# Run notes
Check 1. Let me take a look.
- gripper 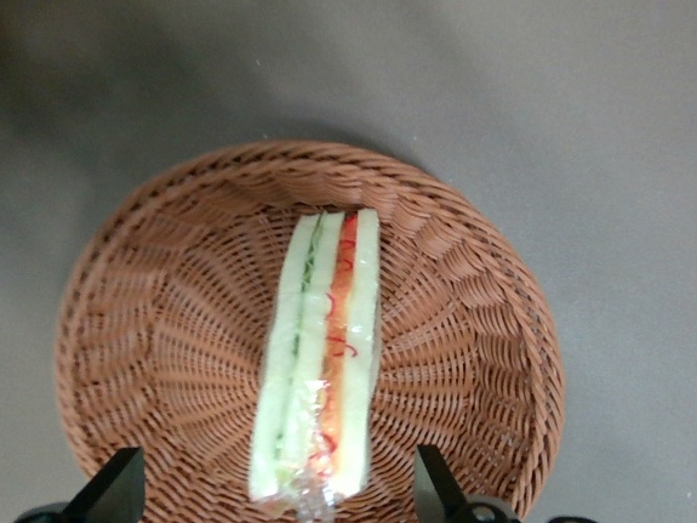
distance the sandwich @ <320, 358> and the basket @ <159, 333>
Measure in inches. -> around 5.7 inches
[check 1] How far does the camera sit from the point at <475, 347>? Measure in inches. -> around 11.7 inches
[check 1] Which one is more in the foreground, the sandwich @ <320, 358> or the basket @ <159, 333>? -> the sandwich
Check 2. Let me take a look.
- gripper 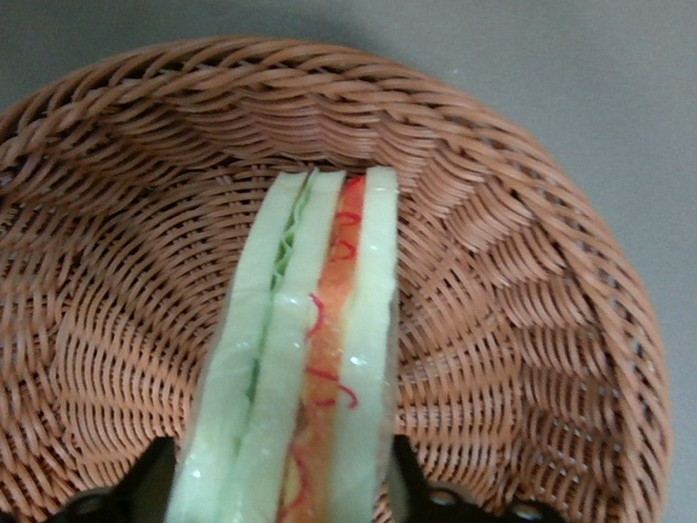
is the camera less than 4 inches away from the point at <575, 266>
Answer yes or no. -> no
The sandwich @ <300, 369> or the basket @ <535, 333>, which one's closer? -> the sandwich
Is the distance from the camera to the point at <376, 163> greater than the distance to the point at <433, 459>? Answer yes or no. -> no
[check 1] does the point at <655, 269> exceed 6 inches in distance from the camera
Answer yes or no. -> yes
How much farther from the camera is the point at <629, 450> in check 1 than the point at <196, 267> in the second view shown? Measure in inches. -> 4.2 inches
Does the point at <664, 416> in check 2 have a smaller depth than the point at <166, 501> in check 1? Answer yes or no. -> yes
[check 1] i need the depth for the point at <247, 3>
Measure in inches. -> around 10.7 inches
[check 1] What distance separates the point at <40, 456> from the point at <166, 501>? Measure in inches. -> around 4.7 inches
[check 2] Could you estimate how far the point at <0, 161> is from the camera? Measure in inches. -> around 6.0 inches
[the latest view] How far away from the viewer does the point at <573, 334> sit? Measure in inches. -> around 6.7 inches
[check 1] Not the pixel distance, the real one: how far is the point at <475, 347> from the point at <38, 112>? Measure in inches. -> around 12.3 inches
